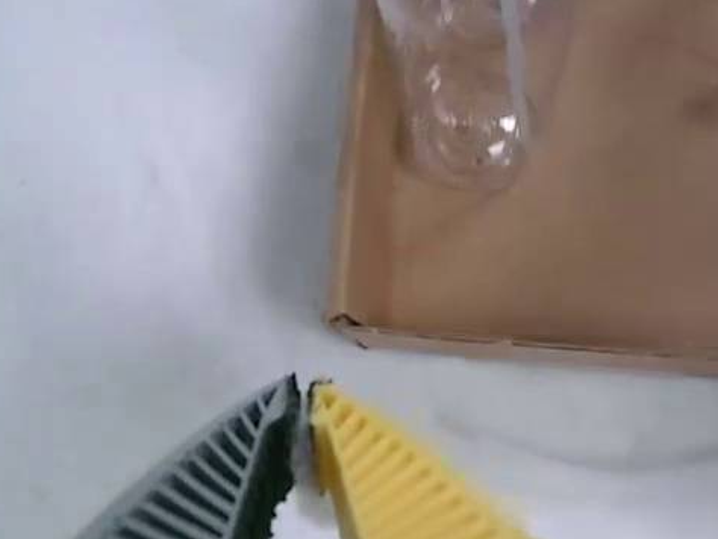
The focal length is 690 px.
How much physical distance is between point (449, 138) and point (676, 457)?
0.319 ft

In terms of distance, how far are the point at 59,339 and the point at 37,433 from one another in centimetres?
2.6

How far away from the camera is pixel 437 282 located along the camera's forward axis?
179 millimetres

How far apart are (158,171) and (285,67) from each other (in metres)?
0.046

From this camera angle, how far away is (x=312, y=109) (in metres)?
0.189

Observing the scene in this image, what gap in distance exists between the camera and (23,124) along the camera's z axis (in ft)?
0.639

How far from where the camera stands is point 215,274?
0.185 meters

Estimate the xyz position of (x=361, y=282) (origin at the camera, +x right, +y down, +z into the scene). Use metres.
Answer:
(0.001, 0.003, 0.159)

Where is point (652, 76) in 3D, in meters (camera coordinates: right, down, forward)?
(0.074, -0.049, 0.180)

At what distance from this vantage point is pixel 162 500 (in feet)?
0.319

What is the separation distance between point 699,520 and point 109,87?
7.57 inches

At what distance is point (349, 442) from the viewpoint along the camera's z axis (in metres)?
0.117

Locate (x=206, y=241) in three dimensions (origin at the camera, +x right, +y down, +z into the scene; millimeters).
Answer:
(-42, -8, 187)

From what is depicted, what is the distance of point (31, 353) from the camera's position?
18.7 centimetres

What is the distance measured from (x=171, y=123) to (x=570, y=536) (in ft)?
0.497

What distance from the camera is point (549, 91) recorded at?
0.181 metres

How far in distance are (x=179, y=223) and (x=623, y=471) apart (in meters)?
0.132

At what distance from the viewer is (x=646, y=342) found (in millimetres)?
173
